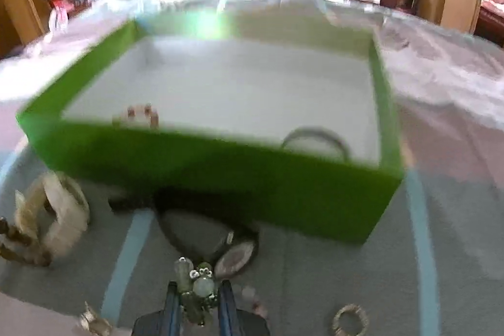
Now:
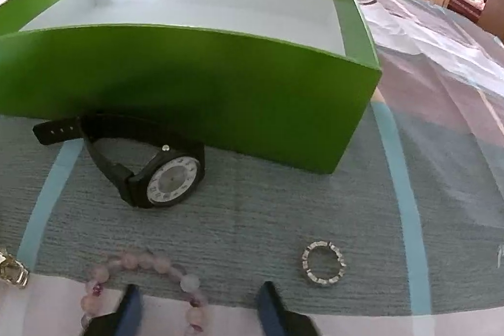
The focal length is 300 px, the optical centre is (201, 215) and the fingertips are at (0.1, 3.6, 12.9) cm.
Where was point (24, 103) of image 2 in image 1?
[92, 171]
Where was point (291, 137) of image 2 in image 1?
[329, 220]
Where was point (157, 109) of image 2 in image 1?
[217, 194]
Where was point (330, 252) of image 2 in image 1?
[357, 314]
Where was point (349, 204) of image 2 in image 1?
[376, 271]
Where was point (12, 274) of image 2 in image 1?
[98, 328]
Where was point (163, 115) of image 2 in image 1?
[222, 195]
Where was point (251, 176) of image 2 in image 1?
[297, 250]
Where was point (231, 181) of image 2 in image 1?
[280, 256]
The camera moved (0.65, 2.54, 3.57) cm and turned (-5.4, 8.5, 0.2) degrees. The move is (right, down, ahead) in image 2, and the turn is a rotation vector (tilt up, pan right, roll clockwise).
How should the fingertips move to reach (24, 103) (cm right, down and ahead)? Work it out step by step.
Same point in image 1: (92, 171)
Lens distortion: too large to triangulate
Depth ≈ 17.1 cm
Right of the camera ≈ -12.3 cm
Down from the camera ≈ -7.8 cm
From the fingertips = (right, down, depth) − fingertips = (-12.3, -7.8, 17.1) − (0.1, 3.6, 12.9) = (-12.4, -11.4, 4.2) cm
Between the fingers? no
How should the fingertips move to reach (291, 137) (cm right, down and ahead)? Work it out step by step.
Same point in image 1: (329, 220)
Lens distortion: too large to triangulate
Depth ≈ 14.0 cm
Right of the camera ≈ 4.4 cm
Down from the camera ≈ -3.9 cm
From the fingertips = (right, down, depth) − fingertips = (4.4, -3.9, 14.0) − (0.1, 3.6, 12.9) = (4.3, -7.5, 1.1) cm
Between the fingers? no
